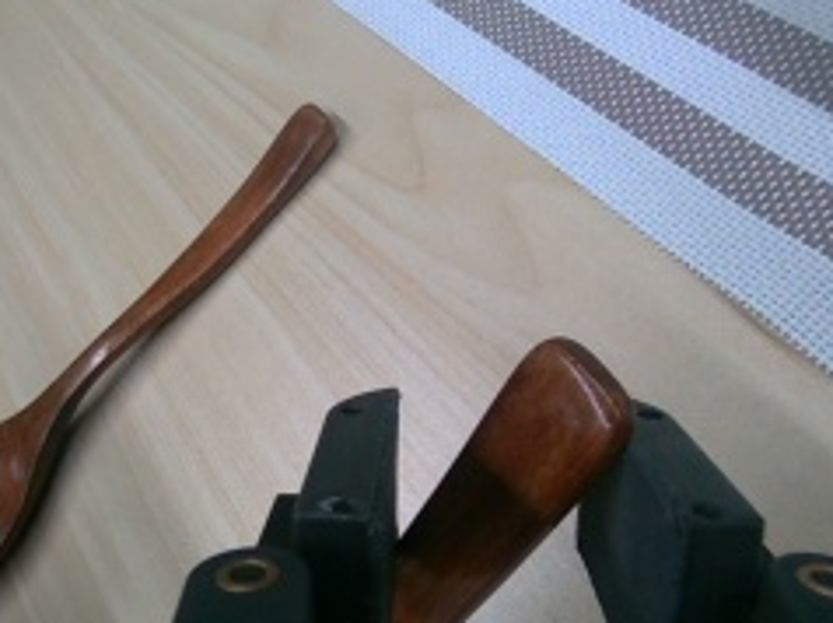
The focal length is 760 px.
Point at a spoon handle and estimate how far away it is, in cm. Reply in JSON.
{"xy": [299, 148], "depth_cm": 19.4}
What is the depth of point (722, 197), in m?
0.144
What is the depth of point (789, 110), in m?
0.143
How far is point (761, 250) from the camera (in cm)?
13.8
